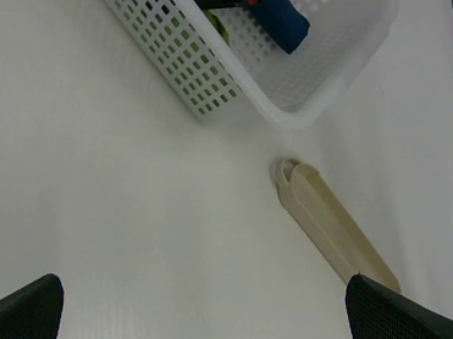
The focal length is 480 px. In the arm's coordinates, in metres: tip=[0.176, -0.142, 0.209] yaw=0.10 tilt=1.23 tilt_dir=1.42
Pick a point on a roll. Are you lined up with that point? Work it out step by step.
Roll: at (286, 18)
Going straight down, the gripper lands at: (27, 332)
Gap right in the image ≈ 0.205 m
Gap up in the image ≈ 0.309 m
Image right, in the arm's axes = (cos(yaw), sin(yaw)) = (cos(0.10), sin(0.10)) = (0.995, 0.100)
Image up, in the arm's axes = (-sin(yaw), cos(yaw)) = (-0.100, 0.995)
Move = gap right · image right + gap up · image up = 0.205 · (0.995, 0.100) + 0.309 · (-0.100, 0.995) = (0.173, 0.328) m
Target = tip + move = (0.176, -0.142) + (0.173, 0.328) = (0.349, 0.186) m
Length of the move = √(0.173² + 0.328²) = 0.371 m
Lined up (within 0.02 m)? 0.371 ≥ 0.02, so no
